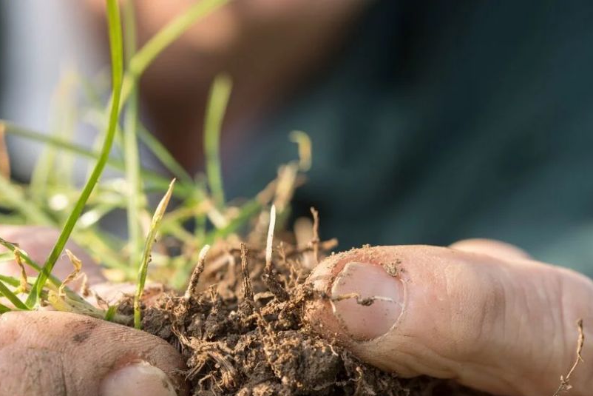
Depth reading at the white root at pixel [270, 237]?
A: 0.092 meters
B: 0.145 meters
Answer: B
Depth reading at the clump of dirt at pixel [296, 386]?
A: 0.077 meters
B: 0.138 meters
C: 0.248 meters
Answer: B
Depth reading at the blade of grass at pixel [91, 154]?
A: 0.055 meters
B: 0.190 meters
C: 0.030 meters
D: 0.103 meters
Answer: B
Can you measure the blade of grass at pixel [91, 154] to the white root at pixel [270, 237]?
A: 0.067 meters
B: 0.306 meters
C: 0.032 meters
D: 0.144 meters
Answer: A
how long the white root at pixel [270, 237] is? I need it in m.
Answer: 0.012 meters
